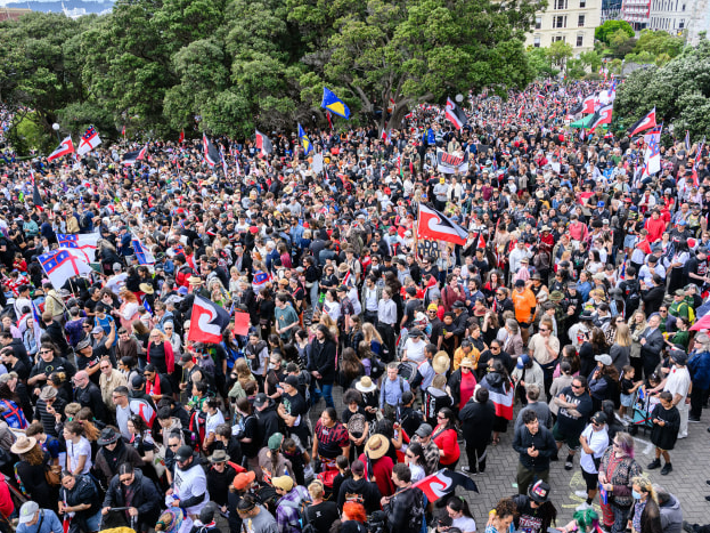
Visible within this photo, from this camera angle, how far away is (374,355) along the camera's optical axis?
8163 millimetres

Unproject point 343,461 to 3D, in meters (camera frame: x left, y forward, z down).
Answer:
(0.12, 5.75, 2.02)

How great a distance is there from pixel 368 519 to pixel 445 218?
6075 millimetres

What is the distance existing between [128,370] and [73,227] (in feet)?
30.7

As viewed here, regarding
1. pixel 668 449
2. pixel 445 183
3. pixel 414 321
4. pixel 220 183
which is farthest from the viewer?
pixel 220 183

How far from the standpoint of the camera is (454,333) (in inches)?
337

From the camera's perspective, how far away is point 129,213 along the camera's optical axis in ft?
51.8

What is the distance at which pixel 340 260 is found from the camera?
36.8 ft

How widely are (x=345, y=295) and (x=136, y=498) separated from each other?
4401 mm

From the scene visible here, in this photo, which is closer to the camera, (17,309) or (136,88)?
(17,309)

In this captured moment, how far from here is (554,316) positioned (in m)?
8.57

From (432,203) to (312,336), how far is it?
10.0m

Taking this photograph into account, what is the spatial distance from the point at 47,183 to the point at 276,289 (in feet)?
57.2

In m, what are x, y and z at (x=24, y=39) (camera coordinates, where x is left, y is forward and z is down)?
(21.25, 35.89, -14.59)

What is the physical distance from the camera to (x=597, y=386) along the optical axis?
7.15 meters

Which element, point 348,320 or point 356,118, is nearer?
point 348,320

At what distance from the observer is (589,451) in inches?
249

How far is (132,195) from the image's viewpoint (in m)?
18.7

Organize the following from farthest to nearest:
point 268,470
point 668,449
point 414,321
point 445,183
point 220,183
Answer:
1. point 220,183
2. point 445,183
3. point 414,321
4. point 668,449
5. point 268,470

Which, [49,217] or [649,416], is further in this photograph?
[49,217]

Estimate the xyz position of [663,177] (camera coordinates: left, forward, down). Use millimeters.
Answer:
(-8670, 15293, -2494)

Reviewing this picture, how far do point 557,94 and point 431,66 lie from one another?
22050 millimetres

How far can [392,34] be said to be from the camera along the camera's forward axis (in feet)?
88.8
